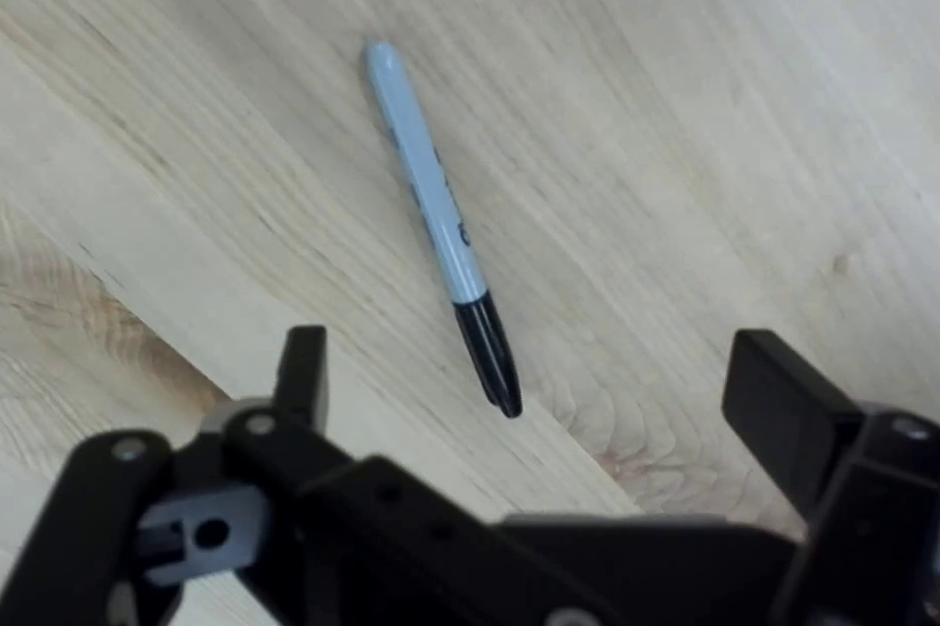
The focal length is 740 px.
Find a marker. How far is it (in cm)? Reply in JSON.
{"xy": [398, 101], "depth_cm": 22.3}
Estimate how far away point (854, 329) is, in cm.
25.9
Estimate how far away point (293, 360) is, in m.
0.138
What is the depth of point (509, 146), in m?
0.236
